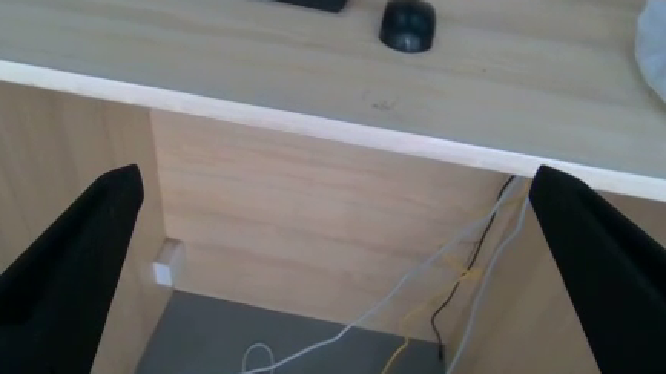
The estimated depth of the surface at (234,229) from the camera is 1.144m.
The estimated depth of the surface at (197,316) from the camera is 1.297m.
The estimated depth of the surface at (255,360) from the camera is 1.236m.
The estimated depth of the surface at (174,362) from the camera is 1.215m.
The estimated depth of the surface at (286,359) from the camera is 1.242m.
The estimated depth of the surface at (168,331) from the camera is 1.265m.
